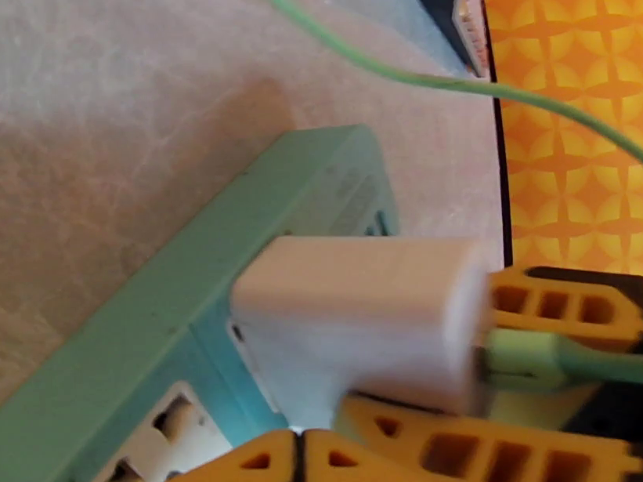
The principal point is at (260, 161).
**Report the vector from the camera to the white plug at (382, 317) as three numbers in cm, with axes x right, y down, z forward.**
(1.8, 2.5, 9.3)

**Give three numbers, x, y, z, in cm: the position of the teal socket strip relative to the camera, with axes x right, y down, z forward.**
(-2.5, 3.1, 10.4)

